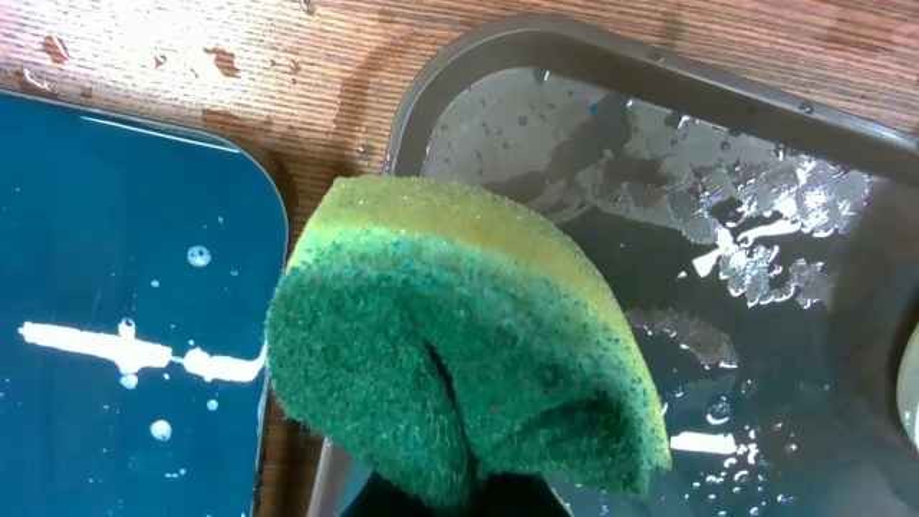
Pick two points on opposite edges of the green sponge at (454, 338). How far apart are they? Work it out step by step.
Real span ≈ 5.4 cm
Edge pixels: (268, 351), (628, 326)
Apparent span = √((628 − 268)² + (351 − 326)²) = 361 px
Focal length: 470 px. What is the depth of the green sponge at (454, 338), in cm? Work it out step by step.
Distance = focal length × real span / apparent span = 470 × 5.4 / 361 = 7.0 cm
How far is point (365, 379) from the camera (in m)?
0.067
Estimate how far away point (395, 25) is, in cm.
15.3
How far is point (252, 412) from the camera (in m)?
0.191
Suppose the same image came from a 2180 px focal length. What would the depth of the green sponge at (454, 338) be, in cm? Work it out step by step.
Distance = focal length × real span / apparent span = 2180 × 5.4 / 361 = 32.6 cm
